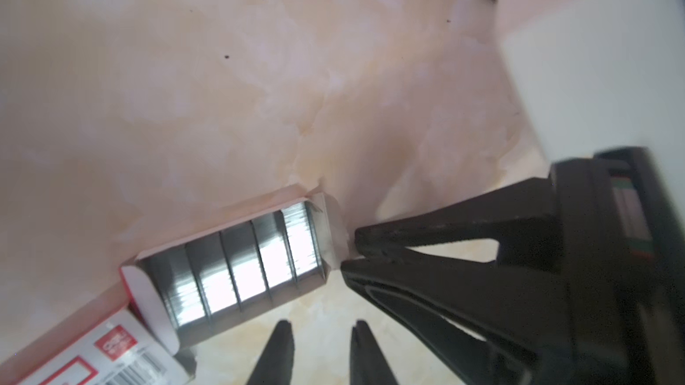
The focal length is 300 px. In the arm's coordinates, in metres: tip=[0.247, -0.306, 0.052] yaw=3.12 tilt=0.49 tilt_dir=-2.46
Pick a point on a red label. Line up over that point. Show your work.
Red label: pixel (118, 340)
Going straight down, the gripper lands at: (280, 273)
Gap right in the image ≈ -0.061 m
Gap up in the image ≈ -0.008 m
Image right, in the arm's axes = (cos(yaw), sin(yaw)) = (cos(3.12), sin(3.12)) = (-1.000, 0.022)
Image up, in the arm's axes = (-sin(yaw), cos(yaw)) = (-0.022, -1.000)
Move = gap right × image right + gap up × image up = -0.061 × (-1.000, 0.022) + (-0.008) × (-0.022, -1.000) = (0.061, 0.007) m
Goal = tip + move = (0.247, -0.306) + (0.061, 0.007) = (0.308, -0.299) m
Length of the move = √(0.061² + 0.007²) = 0.061 m
Lined up to begin with (within 0.02 m)? 0.061 ≥ 0.02, so no
